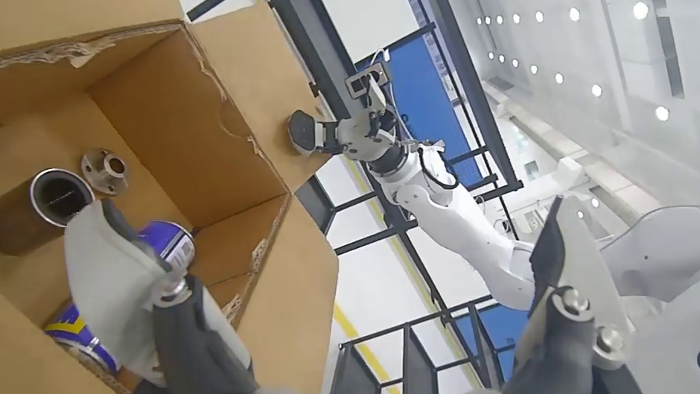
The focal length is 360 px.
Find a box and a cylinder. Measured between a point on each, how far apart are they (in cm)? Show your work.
Box: pixel (61, 47), depth ≈ 22.4 cm
Cylinder: pixel (31, 213), depth ≈ 24.5 cm
Difference in the image plane ≈ 11.9 cm
Depth difference = 24.5 − 22.4 = 2.1 cm
Distance = √(difference in the image plane² + depth difference²) = √(11.9² + 2.1²) = 12.1 cm
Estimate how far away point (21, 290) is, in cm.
27.4
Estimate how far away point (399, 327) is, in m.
1.794
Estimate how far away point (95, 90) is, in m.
0.374
